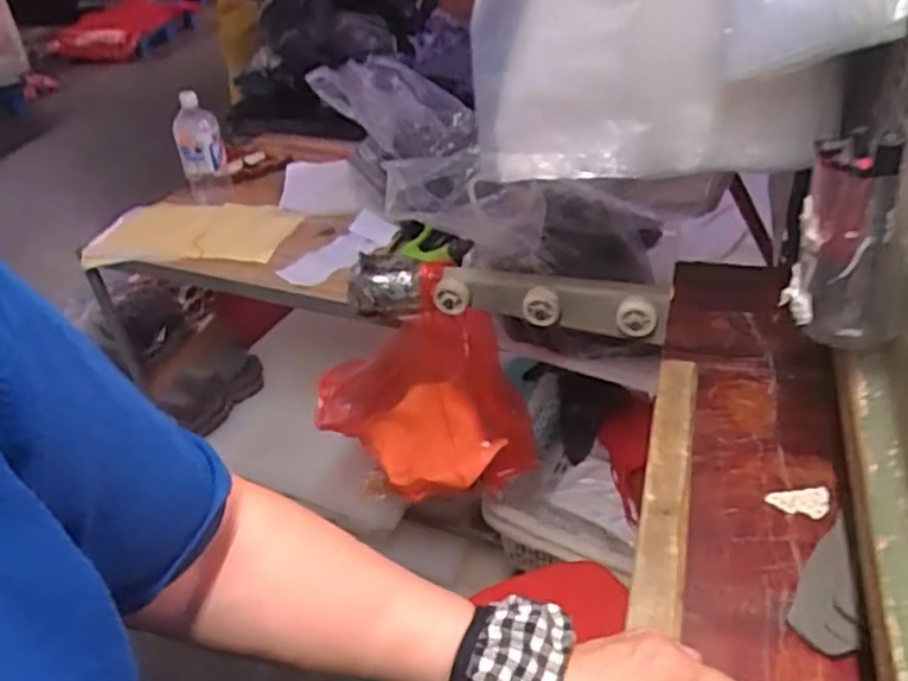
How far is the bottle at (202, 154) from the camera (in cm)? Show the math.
Edges: (183, 90), (216, 204)
Real size ≈ 22.0 cm
Size in pixels = √((216 - 183)² + (204 - 90)²) = 119 px
Focal length ≈ 750 px
Distance from the camera = focal length · real size / size in pixels = 750 · 22.0 / 119 = 138.7 cm
